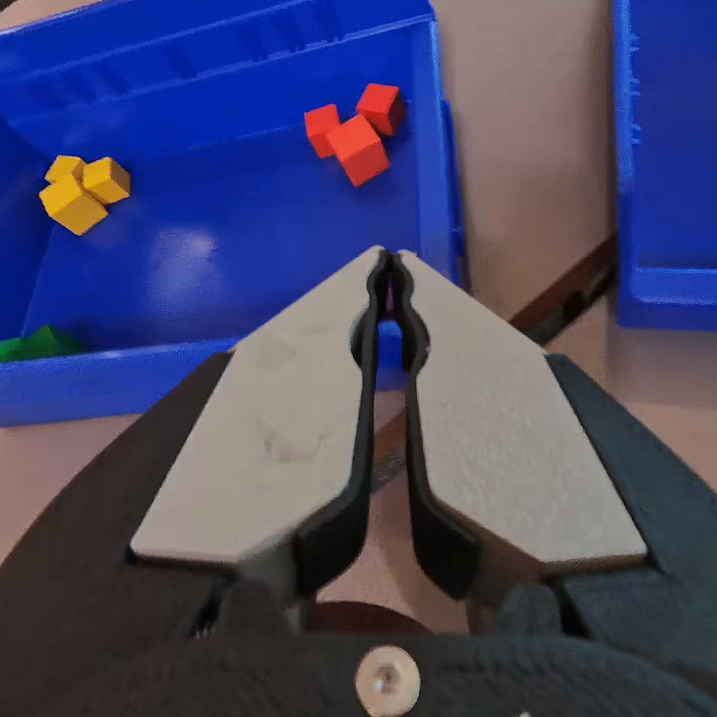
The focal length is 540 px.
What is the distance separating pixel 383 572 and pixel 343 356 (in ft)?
0.573

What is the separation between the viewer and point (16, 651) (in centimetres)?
6.1

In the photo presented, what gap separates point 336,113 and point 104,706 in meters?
0.310

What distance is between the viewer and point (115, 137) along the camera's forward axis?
363 millimetres

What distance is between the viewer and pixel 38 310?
0.360 meters

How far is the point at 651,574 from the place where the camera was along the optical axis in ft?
0.207

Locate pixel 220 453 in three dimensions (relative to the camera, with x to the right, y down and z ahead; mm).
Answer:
(-19, 13, 80)

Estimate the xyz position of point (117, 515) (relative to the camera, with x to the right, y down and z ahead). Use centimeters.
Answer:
(-3.0, 1.9, 7.3)

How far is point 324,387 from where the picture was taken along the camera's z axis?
90 millimetres

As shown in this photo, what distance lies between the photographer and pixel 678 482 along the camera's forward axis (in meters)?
0.072

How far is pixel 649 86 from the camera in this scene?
10.87 inches

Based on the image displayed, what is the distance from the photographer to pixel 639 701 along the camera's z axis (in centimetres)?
5.0

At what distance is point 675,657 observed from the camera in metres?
0.057

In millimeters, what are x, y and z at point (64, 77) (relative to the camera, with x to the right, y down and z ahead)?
(-175, -170, 321)
